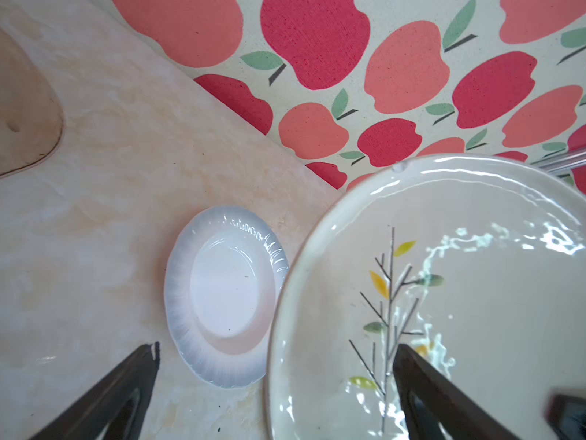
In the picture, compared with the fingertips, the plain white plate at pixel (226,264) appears higher.
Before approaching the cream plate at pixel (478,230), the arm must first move 11.3 cm to the right and 2.0 cm up.
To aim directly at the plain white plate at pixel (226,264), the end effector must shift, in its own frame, down.
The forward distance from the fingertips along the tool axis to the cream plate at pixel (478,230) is 5.6 cm.
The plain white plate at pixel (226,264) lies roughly 26.7 cm from the fingertips.
